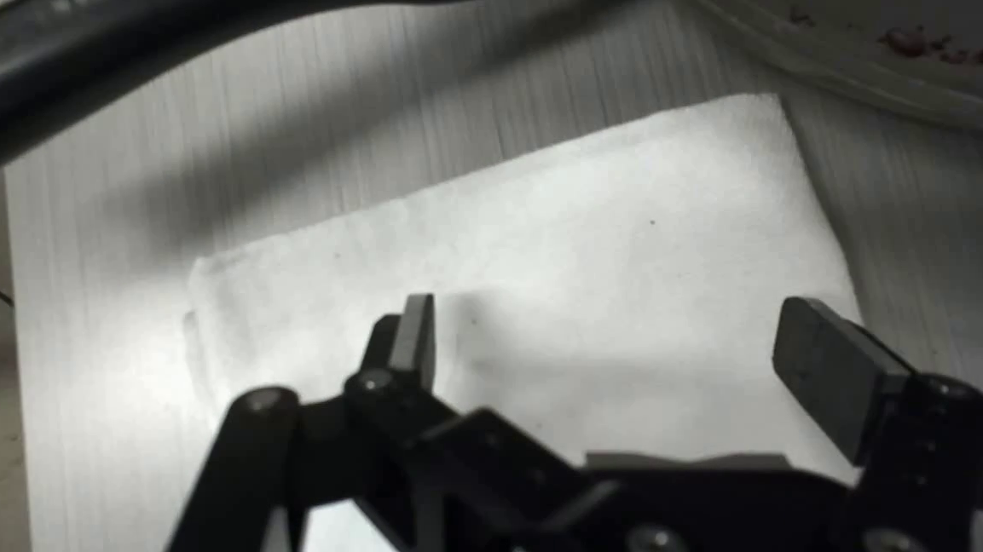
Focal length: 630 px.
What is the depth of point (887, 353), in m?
0.13
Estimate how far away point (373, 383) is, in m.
0.12
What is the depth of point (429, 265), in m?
0.19
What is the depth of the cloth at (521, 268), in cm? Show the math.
True span ≈ 18.2 cm
Edge pixels: (237, 250), (852, 291)
Span in pixels = sqrt((852 - 237)^2 + (291 - 250)^2) = 616 px
Distance from the camera = focal length * true span / span in pixels = 630 * 18.2 / 616 = 18.6 cm
